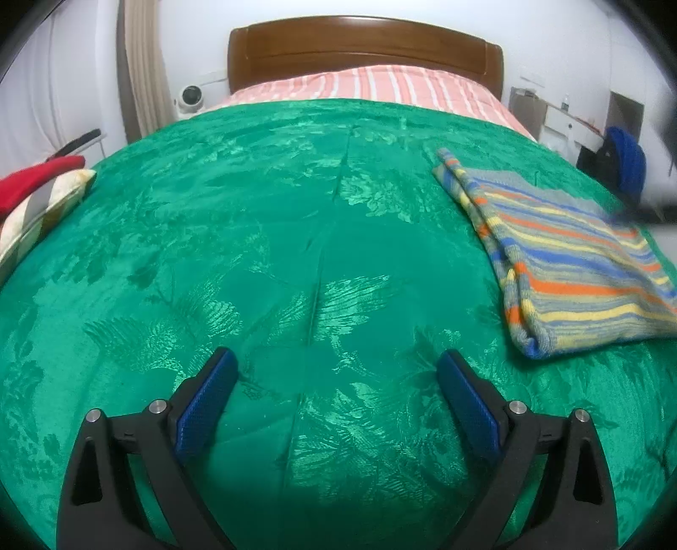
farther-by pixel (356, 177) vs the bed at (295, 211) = 1.8 in
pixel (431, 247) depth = 5.9 in
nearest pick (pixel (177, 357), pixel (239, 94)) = Pixel (177, 357)
